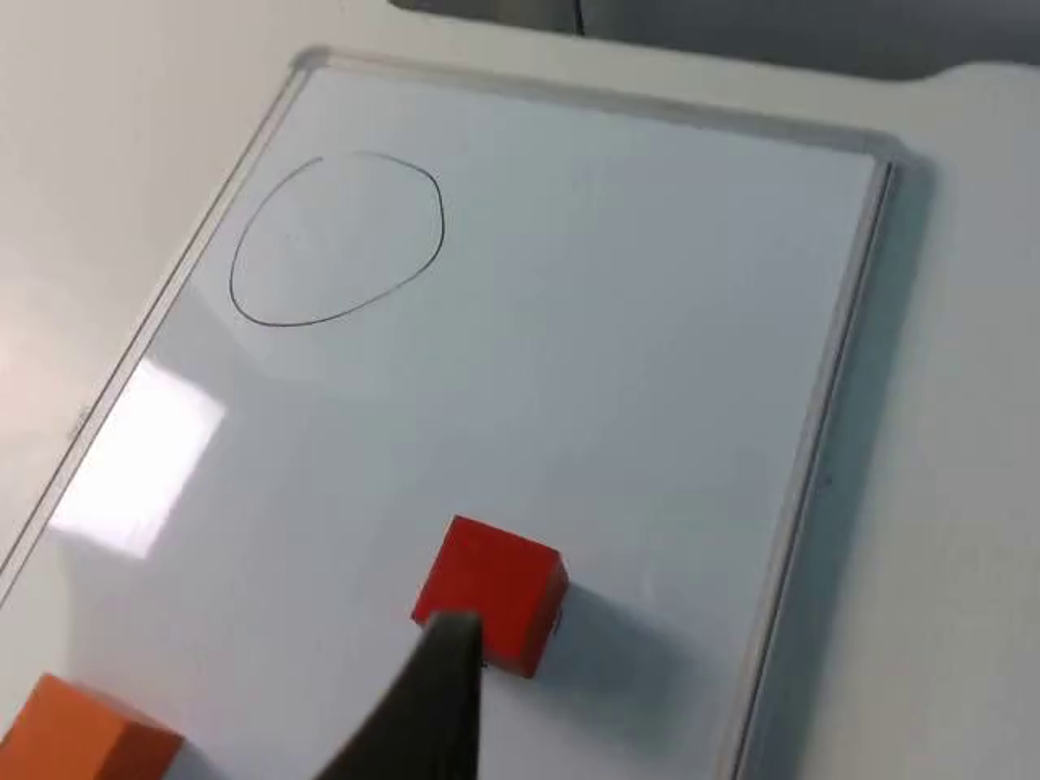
Judging by the image, how wide do you think the hand-drawn circle is? Give it in millimetres. Leave out the unit.
127
Give me the range from the camera to the red cube near x=493, y=572. Give it in millimetres. Leave out the unit.
417
Can you tell me which is farther away, the glossy whiteboard or the matte orange cube near x=70, y=735?
glossy whiteboard
